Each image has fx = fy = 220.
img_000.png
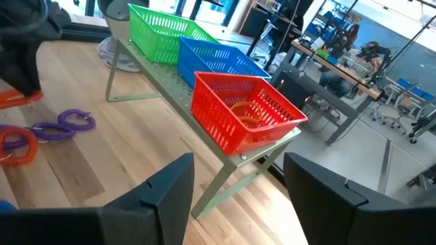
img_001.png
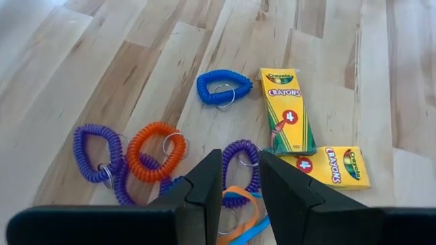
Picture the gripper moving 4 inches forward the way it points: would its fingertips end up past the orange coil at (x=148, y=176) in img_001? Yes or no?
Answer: Yes
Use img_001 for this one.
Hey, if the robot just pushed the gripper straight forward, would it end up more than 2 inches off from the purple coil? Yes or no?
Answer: No
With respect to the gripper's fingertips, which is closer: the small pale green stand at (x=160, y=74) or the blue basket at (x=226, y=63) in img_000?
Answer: The small pale green stand
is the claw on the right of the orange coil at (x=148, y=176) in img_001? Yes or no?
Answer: Yes
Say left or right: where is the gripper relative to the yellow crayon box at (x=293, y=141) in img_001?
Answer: Left
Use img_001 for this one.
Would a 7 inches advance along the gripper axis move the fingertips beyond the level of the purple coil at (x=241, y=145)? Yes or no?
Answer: Yes
